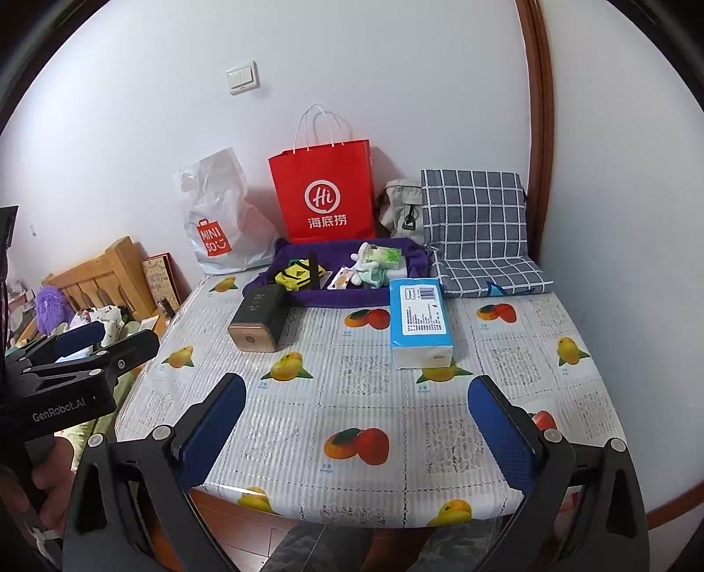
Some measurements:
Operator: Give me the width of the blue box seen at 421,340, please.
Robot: 3.4 in
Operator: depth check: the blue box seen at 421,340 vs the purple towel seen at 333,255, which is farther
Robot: The purple towel
